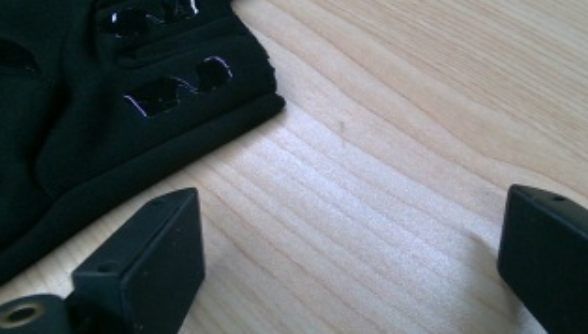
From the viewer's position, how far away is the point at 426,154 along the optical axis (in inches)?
4.74

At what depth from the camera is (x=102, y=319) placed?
61 millimetres

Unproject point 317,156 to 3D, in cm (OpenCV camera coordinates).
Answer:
(0.7, -0.3, 12.1)

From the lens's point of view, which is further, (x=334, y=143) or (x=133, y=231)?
(x=334, y=143)

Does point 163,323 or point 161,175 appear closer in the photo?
point 163,323

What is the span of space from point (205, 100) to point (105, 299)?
75 mm

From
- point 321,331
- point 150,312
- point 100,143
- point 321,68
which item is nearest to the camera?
point 150,312

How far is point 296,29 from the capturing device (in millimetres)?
150

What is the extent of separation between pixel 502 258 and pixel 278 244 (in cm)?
5.7

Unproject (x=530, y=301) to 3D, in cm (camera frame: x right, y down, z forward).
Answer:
(4.8, 2.7, 7.8)

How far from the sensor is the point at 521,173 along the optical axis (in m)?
0.116

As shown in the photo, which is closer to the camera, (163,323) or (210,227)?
(163,323)

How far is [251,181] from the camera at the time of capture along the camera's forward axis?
0.118 meters

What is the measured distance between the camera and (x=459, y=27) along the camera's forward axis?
0.149 meters

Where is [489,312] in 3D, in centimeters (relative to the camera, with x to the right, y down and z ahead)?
(4.8, 3.6, 9.6)

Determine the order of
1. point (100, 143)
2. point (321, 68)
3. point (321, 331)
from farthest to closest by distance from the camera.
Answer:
point (321, 68) > point (100, 143) > point (321, 331)

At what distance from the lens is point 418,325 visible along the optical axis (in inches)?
3.76

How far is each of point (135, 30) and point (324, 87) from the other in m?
0.064

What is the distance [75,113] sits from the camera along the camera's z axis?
0.390 ft

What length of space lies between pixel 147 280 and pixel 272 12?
0.385 feet

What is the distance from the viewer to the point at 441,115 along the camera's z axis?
12.8 centimetres

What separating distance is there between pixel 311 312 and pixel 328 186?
3.5 cm

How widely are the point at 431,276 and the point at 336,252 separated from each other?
0.025 metres
